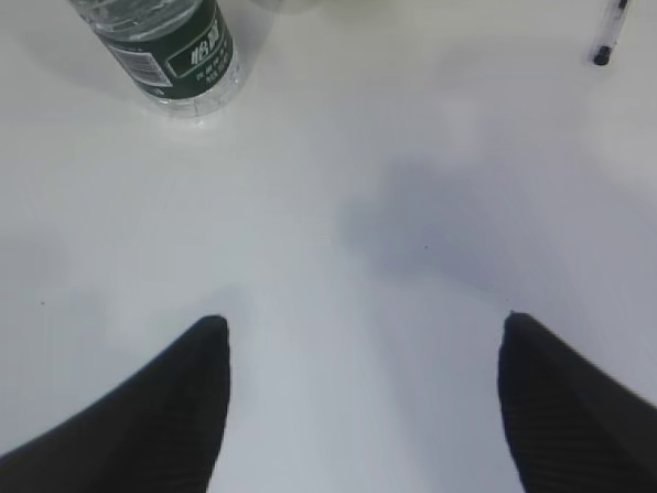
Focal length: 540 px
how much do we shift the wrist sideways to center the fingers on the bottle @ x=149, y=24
Seen from the wrist camera, the bottle @ x=149, y=24 is offset from the fingertips by 91 millimetres to the left.
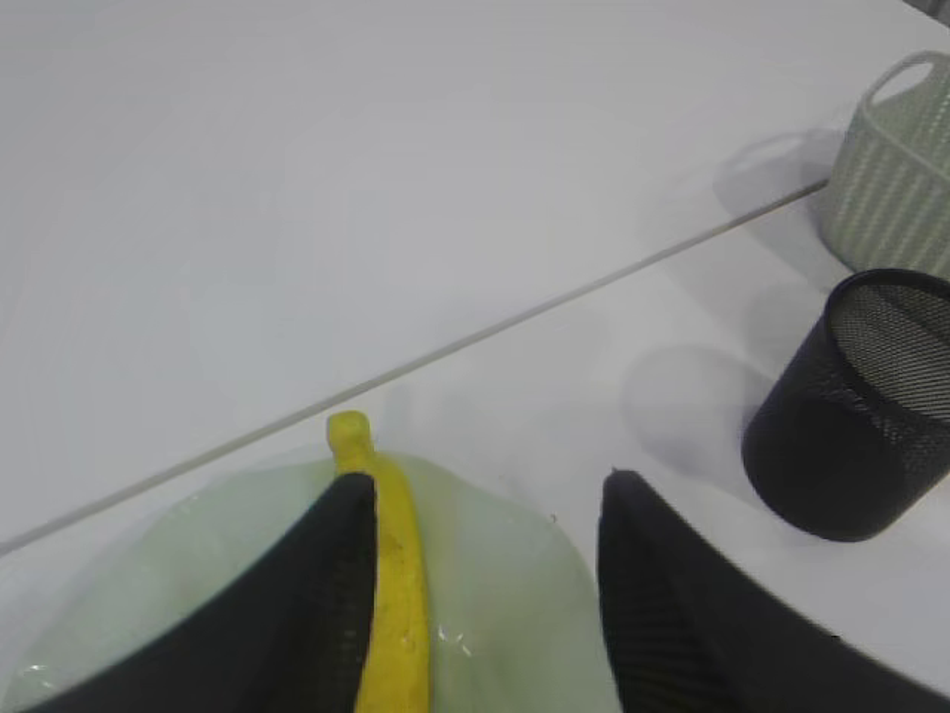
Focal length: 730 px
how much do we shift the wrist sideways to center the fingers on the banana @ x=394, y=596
Seen from the wrist camera, the banana @ x=394, y=596 is offset from the fingertips by 34 millimetres to the left.
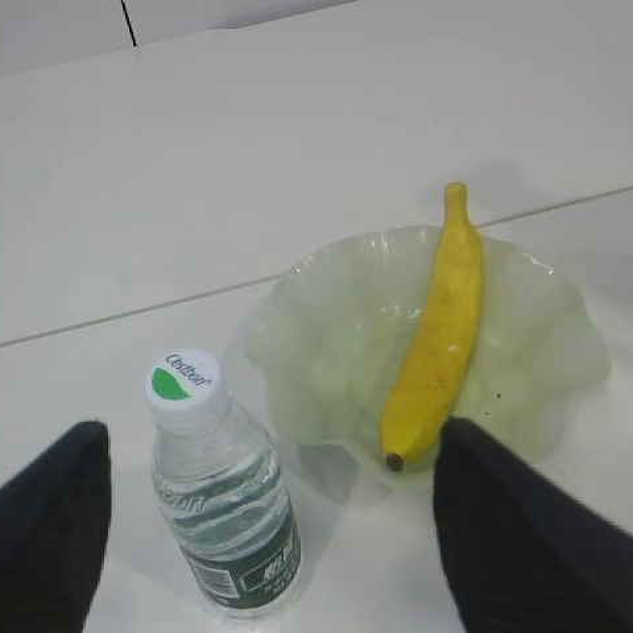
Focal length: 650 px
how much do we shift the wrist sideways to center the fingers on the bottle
Seen from the wrist camera, the bottle is offset from the fingertips by 18 millimetres to the left.
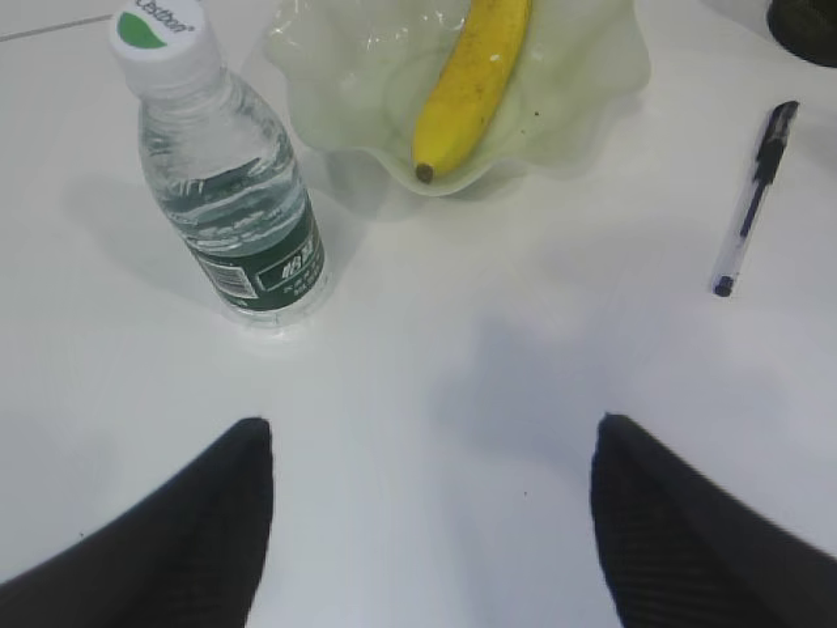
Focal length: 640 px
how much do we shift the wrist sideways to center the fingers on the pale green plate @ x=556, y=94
Seen from the wrist camera, the pale green plate @ x=556, y=94 is offset from the fingertips by 83 millimetres to the right.
